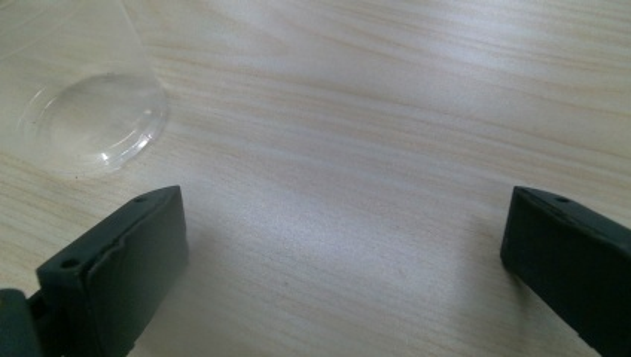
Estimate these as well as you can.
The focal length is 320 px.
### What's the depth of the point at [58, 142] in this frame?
0.114 m

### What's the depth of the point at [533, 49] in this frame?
0.135 m

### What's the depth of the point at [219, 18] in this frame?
0.144 m

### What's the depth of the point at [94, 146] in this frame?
0.113 m

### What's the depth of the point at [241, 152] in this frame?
0.113 m

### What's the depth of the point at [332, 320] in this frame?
0.089 m

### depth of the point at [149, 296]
0.070 m

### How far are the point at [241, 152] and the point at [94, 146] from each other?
0.052 m

